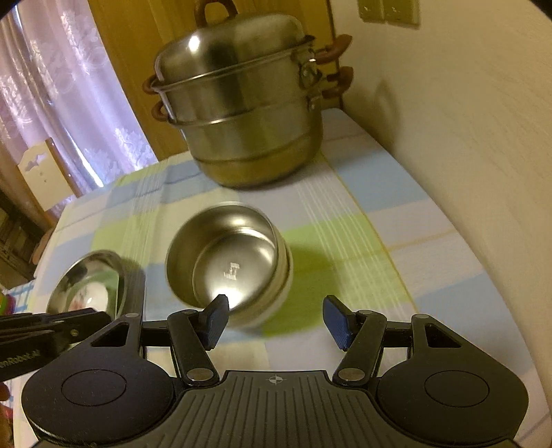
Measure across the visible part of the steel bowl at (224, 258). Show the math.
Actual size ≈ 12.8 cm
Opposite edges: (177, 232), (287, 292)
Apparent size = sqrt((287 - 177)^2 + (292 - 232)^2) = 125 px
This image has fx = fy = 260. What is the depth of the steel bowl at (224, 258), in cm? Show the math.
Distance = focal length * actual size / apparent size = 260 * 12.8 / 125 = 26.6 cm
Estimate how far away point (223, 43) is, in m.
0.27
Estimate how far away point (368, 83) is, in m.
0.43
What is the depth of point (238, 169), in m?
0.40
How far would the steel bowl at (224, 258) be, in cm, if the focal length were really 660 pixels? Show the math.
Distance = focal length * actual size / apparent size = 660 * 12.8 / 125 = 67.6 cm
